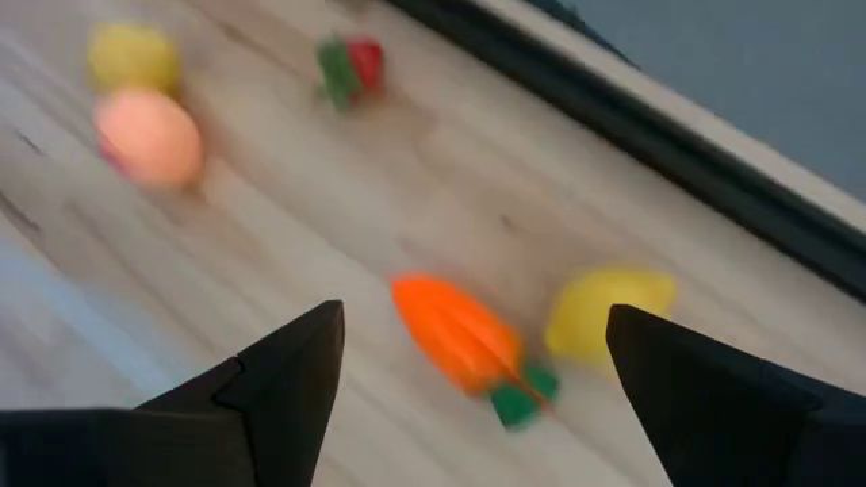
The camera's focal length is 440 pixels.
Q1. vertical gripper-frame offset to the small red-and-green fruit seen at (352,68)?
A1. up: 6.3 centimeters

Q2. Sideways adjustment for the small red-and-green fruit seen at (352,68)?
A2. left: 5.2 centimeters

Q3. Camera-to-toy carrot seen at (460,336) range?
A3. 20.2 centimeters

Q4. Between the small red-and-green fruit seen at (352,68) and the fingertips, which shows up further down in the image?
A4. the fingertips

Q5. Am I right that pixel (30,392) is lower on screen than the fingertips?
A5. yes

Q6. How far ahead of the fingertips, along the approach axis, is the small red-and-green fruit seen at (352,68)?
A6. 15.5 centimeters

